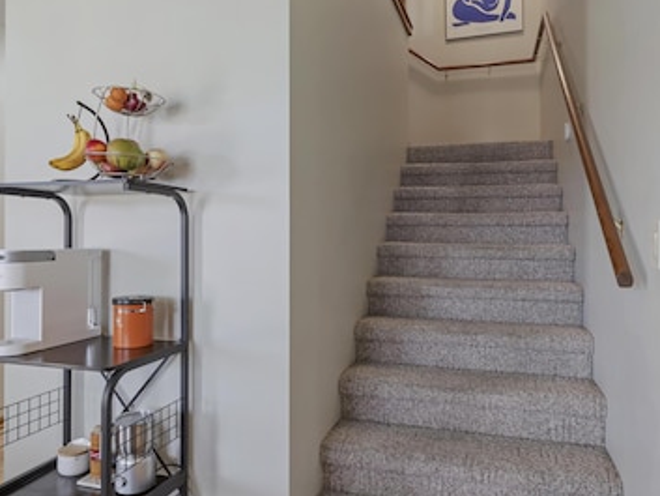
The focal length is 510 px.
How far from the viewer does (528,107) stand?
4374 mm

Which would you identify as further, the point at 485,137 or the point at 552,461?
the point at 485,137

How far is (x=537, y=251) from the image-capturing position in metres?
2.60

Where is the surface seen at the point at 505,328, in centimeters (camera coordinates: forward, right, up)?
(231, 81, -36)

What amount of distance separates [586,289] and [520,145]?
158 cm

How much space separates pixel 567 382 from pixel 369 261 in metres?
1.12

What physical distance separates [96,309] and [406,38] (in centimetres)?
285

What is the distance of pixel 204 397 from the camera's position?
5.92 feet

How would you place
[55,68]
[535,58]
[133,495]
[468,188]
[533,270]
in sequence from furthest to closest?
[535,58]
[468,188]
[533,270]
[55,68]
[133,495]

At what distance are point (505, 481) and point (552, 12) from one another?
2873 millimetres

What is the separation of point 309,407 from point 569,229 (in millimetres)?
1742

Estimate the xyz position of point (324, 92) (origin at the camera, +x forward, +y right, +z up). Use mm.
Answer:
(1978, -17, 609)

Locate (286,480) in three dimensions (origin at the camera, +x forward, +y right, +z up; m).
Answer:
(1.72, -0.13, -0.75)

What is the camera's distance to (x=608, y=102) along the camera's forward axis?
1.78 meters

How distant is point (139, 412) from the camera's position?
180cm

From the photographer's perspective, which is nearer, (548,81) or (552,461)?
(552,461)

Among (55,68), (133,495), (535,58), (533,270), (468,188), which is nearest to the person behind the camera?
(133,495)

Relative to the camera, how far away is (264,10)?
1.67 meters

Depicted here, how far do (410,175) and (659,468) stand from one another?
8.27 ft

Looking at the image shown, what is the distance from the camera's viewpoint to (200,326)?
180cm

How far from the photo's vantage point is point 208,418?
181cm

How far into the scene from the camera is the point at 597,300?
2.02 m

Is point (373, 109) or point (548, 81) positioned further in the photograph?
point (548, 81)
